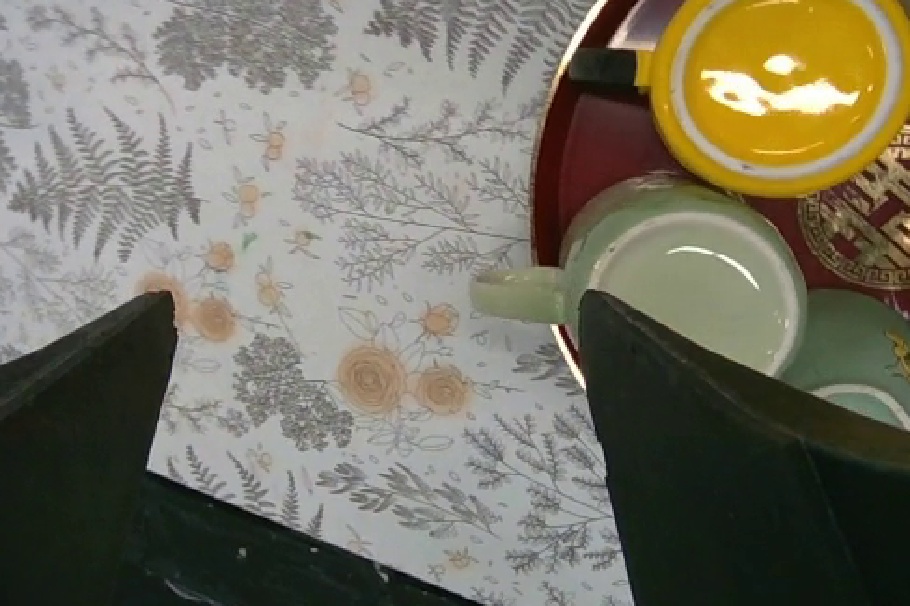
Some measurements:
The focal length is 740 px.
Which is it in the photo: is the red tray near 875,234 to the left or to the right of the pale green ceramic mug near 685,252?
right
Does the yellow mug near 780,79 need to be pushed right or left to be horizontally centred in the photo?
left
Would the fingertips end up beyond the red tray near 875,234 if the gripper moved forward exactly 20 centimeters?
yes
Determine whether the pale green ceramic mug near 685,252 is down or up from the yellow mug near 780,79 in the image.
down
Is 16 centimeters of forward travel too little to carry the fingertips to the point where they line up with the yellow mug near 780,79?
no
